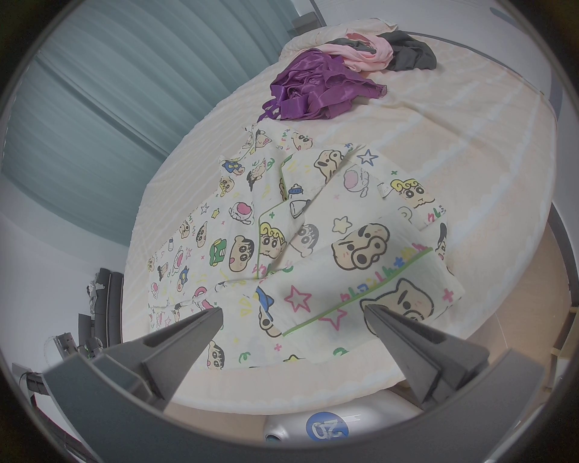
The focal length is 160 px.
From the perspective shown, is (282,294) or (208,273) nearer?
(282,294)

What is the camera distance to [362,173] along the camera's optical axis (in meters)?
0.18

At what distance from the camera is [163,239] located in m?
0.40

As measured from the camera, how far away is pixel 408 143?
0.16 meters

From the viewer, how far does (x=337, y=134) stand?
0.730 ft

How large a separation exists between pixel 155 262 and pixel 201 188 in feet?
0.84

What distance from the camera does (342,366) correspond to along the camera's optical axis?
11.2 centimetres

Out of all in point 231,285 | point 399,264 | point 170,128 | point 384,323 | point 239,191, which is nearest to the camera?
point 384,323

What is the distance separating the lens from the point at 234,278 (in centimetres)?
20.2

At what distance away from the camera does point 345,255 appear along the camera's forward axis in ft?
0.41

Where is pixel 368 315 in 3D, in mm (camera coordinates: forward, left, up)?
(83, -50, -51)

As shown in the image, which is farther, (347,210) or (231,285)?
(231,285)

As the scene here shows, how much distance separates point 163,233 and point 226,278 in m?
0.38

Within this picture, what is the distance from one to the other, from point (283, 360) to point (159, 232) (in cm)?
54.5

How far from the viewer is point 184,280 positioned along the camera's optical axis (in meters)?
0.26

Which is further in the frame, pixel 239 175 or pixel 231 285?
pixel 239 175

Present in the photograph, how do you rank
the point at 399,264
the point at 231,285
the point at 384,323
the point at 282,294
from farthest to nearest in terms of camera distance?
the point at 231,285, the point at 282,294, the point at 399,264, the point at 384,323

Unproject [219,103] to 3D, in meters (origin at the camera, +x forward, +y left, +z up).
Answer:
(0.823, 0.470, 0.871)

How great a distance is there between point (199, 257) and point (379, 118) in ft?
1.29

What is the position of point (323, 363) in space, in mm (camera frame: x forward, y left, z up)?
(120, -33, -126)

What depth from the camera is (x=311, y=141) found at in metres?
0.22

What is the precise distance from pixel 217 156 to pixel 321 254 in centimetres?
43.6
